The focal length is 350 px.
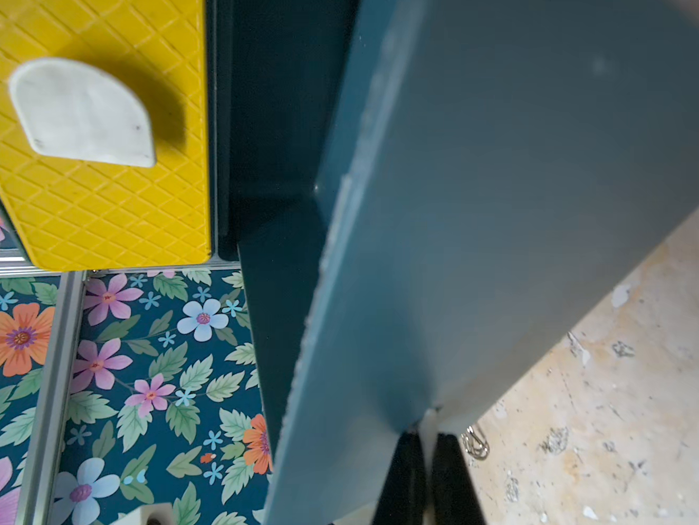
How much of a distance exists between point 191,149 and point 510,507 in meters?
0.251

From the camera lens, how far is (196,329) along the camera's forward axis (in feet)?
2.777

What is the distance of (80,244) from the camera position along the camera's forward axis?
0.641 ft

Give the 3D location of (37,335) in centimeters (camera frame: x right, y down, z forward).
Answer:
(-53.3, 11.9, 76.9)

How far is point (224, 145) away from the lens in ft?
0.563

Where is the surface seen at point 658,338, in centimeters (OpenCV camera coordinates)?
(12.5, 2.9, 12.1)

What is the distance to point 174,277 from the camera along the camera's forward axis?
882 millimetres

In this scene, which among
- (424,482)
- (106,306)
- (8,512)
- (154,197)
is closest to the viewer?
(424,482)

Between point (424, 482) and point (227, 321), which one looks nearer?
point (424, 482)

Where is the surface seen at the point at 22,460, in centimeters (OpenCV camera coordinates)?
(-49.0, 28.6, 68.8)

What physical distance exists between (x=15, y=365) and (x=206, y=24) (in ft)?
2.709

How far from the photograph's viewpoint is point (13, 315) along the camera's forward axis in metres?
0.776

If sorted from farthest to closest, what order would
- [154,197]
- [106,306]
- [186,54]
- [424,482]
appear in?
[106,306], [154,197], [186,54], [424,482]

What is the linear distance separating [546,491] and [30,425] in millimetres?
816

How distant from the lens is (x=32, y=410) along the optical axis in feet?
2.362

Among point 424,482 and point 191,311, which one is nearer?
point 424,482

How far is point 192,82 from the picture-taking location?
0.143m

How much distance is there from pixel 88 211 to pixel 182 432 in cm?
68.9

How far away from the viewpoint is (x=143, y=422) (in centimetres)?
75.5

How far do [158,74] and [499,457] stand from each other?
0.820ft

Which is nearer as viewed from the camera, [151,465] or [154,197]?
[154,197]

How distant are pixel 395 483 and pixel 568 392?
13.4 centimetres

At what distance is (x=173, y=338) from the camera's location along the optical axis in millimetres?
828
